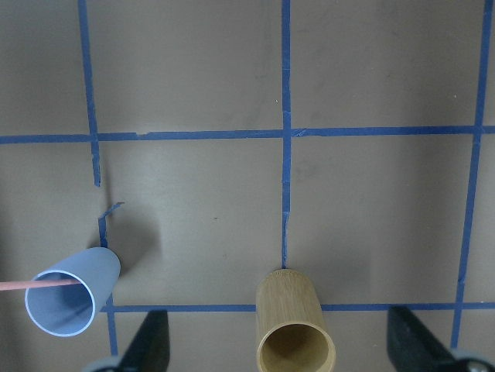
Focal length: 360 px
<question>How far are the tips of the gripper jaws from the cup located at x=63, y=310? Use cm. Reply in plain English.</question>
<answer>37 cm.</answer>
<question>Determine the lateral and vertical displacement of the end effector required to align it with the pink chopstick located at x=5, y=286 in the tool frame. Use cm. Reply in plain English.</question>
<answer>You'd move 27 cm left and 7 cm down.</answer>
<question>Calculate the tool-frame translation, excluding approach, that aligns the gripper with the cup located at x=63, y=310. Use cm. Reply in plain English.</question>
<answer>Shift 24 cm left and 12 cm down.</answer>
